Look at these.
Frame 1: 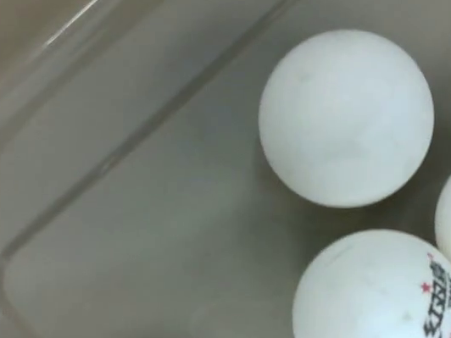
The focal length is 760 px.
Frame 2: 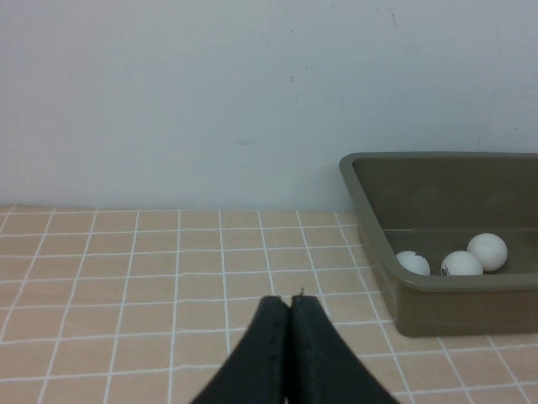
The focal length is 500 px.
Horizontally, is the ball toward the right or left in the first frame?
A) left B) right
B
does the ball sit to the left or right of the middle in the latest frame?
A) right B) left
A
